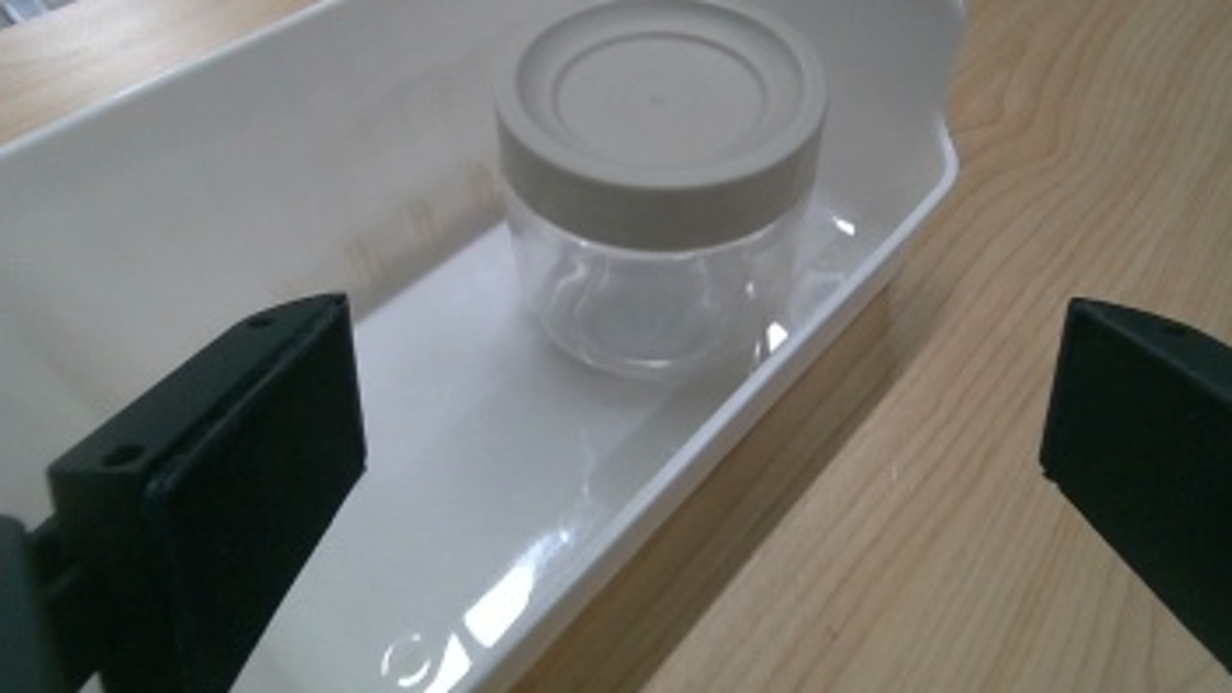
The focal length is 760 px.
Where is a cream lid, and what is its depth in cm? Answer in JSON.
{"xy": [659, 92], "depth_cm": 18.7}
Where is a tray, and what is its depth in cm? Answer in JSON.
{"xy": [274, 180], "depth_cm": 21.1}
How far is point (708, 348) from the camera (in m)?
0.210
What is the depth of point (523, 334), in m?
0.243
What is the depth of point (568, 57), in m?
0.192
